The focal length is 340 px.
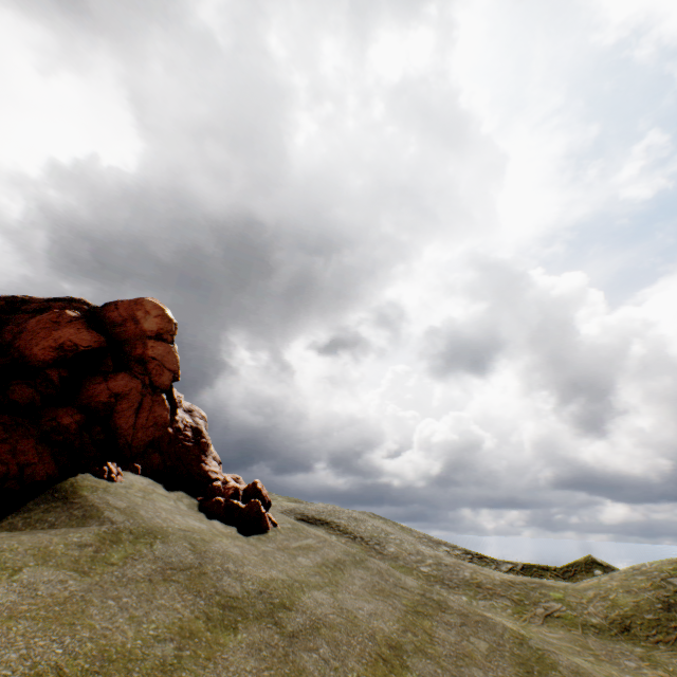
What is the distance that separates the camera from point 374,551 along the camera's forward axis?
99.1ft

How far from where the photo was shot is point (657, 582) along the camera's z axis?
78.6ft

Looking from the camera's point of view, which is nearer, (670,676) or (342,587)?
(342,587)

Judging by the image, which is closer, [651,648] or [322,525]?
[651,648]

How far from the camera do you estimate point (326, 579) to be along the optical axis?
37.2 ft

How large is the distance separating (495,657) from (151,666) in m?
9.56

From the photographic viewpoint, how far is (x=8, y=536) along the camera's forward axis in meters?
7.88

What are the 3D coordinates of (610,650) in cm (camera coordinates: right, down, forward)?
(1538, 1759, 1911)

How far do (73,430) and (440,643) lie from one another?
13964 millimetres

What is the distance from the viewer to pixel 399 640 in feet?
30.1

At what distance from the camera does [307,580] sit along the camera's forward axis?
10.8m

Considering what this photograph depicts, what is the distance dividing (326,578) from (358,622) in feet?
7.64

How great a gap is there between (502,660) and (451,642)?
152 centimetres

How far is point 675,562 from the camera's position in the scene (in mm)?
26625

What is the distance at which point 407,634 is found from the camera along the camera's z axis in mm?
9656

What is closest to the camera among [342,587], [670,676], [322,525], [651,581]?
[342,587]

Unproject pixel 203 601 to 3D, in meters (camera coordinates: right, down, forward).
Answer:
(-3.08, 6.01, 7.73)

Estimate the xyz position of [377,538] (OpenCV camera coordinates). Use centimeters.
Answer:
(384, 1993, 3366)

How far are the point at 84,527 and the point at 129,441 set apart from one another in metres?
6.16

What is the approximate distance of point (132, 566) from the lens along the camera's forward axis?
7.91 meters

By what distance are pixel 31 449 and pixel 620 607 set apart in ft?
112

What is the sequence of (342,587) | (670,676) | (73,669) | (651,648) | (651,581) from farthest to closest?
(651,581)
(651,648)
(670,676)
(342,587)
(73,669)

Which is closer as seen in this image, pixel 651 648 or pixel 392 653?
pixel 392 653
